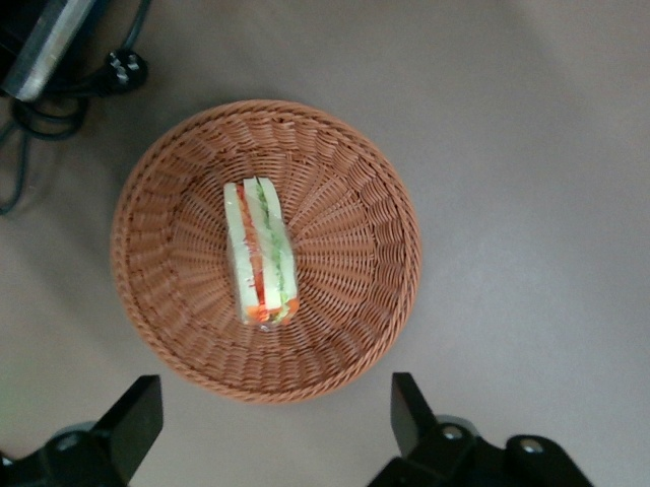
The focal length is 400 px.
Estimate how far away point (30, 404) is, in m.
0.457
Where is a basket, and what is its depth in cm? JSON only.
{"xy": [345, 171], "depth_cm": 38.9}
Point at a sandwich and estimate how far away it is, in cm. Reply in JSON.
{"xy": [260, 253], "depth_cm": 32.6}
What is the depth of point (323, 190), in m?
0.400
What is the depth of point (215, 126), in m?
0.356
